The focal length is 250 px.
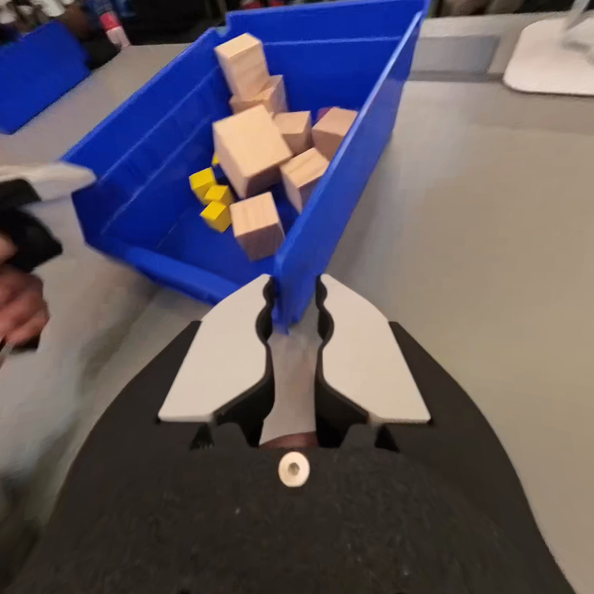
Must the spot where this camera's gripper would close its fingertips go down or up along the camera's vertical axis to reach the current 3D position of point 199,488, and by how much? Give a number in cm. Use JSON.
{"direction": "down", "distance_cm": 4.6}

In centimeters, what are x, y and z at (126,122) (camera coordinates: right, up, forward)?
(-15.2, 15.5, 22.2)

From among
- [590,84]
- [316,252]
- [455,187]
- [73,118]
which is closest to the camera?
[316,252]

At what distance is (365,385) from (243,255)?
0.669ft

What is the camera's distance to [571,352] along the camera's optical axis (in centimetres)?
16.1

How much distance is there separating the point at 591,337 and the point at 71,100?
3.200 ft

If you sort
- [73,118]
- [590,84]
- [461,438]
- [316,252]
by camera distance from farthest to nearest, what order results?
[73,118]
[590,84]
[316,252]
[461,438]

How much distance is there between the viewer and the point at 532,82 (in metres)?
0.280

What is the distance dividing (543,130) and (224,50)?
0.333 meters

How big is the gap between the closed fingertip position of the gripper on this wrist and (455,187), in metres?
0.204

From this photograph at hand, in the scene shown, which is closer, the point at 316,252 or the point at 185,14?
the point at 316,252

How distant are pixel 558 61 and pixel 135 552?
51.6 centimetres

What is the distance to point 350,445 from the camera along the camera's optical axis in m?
0.056

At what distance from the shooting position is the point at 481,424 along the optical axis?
0.061 m

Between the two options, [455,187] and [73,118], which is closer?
[455,187]

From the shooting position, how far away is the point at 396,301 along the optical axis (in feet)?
0.652

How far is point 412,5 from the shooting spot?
21.2cm

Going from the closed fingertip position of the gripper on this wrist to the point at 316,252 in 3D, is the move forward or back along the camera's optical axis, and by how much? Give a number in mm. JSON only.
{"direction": "forward", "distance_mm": 22}

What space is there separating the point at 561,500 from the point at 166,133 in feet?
1.323

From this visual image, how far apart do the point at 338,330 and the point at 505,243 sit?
201mm

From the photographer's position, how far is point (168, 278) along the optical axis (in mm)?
195

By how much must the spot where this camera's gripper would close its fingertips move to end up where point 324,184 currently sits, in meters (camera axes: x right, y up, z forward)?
(0.015, 0.049, -0.013)

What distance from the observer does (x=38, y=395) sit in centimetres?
22.1

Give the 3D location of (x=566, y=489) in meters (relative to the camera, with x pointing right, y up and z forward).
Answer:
(0.145, -0.103, 0.134)

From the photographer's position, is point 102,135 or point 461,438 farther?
point 102,135

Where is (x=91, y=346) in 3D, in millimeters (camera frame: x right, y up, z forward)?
(-194, -46, 234)

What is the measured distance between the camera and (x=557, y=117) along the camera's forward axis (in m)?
0.255
